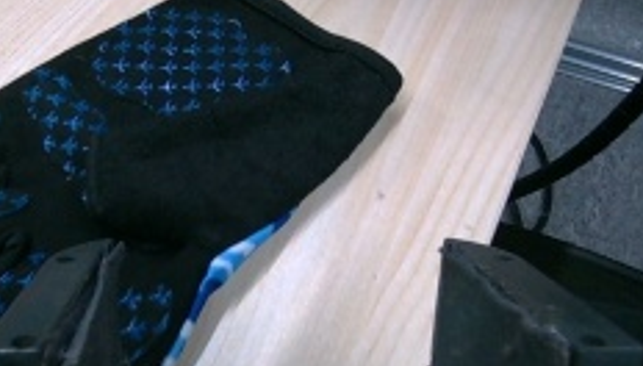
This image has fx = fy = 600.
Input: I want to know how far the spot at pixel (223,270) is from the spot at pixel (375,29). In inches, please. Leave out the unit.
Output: 4.1
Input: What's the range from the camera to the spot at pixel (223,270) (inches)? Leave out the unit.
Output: 5.1
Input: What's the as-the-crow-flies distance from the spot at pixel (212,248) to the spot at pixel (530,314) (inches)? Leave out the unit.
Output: 2.8
